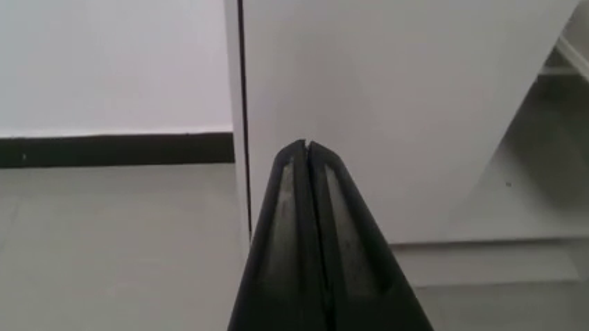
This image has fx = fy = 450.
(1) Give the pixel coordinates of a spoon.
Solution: I can't find the spoon in this picture.
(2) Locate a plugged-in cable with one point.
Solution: This image doesn't seem to have a plugged-in cable in it.
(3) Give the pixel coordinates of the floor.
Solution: (36, 283)
